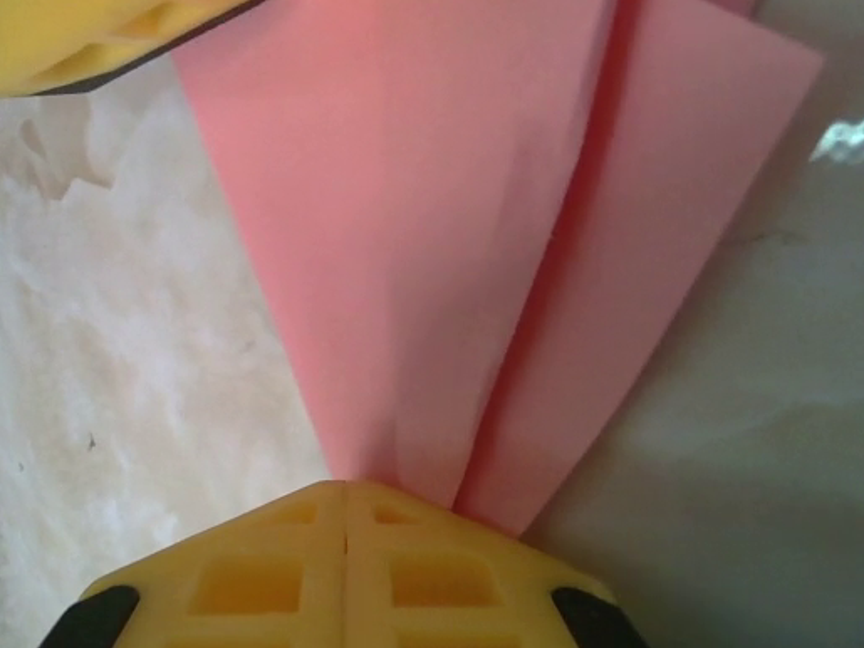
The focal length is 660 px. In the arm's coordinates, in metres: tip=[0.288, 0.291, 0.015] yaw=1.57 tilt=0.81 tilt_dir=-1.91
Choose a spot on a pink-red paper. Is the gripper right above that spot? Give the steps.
Pink-red paper: at (391, 114)
Spot straight below the gripper: (376, 499)
Gap right in the image: about 0.005 m
Gap up in the image: about 0.055 m
Image right, in the arm's axes = (cos(yaw), sin(yaw)) = (cos(1.57), sin(1.57)) = (0.001, 1.000)
Image up, in the arm's axes = (-sin(yaw), cos(yaw)) = (-1.000, 0.001)
Move = gap right * image right + gap up * image up = 0.005 * (0.001, 1.000) + 0.055 * (-1.000, 0.001) = (-0.055, 0.005) m
New position = tip + move = (0.288, 0.291) + (-0.055, 0.005) = (0.233, 0.296) m
Distance to move = sqrt((-0.055)^2 + 0.005^2) = 0.055 m
Lined up (within 0.02 m)? 0.055 >= 0.02, so no
